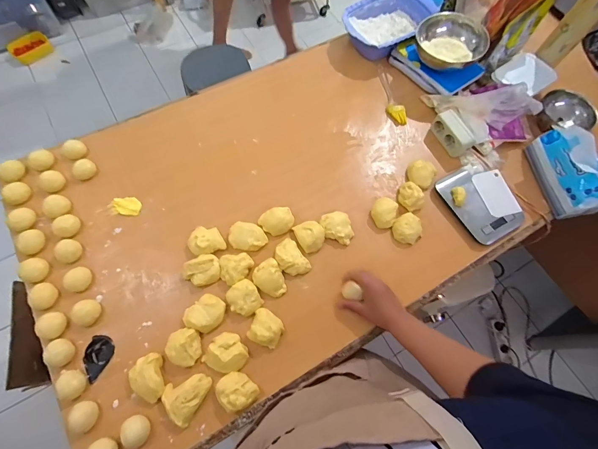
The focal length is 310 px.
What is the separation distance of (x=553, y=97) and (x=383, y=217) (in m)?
0.589

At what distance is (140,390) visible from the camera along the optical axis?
0.524 metres

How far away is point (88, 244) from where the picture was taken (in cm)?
63.9

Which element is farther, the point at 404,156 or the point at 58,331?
the point at 404,156

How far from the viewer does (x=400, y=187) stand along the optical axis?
0.712 metres

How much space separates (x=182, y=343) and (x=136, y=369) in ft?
0.277

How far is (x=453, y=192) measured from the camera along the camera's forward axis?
70.1cm

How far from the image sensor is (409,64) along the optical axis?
2.770 ft

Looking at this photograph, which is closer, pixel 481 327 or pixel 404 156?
pixel 404 156

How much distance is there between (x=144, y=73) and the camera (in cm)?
225.0

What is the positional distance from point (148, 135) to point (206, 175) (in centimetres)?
17.0

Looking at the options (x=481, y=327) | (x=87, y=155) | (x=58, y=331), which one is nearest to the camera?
(x=58, y=331)

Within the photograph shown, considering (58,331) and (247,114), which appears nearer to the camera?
(58,331)

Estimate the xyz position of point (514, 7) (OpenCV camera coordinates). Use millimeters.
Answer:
(519, -520, 749)

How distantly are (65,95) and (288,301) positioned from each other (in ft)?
6.172

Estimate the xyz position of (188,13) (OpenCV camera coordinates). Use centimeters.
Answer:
(-72.6, -137.9, 203.2)

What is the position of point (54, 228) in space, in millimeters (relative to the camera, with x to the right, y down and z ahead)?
(-493, 9, 622)

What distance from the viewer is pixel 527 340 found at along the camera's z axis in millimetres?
1317

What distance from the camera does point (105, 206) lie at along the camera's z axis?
2.209 feet

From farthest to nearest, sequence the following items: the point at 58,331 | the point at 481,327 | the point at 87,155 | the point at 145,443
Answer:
the point at 481,327, the point at 87,155, the point at 58,331, the point at 145,443

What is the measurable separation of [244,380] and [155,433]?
0.171 m

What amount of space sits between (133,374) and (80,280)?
0.704ft

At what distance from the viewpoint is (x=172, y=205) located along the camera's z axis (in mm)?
693
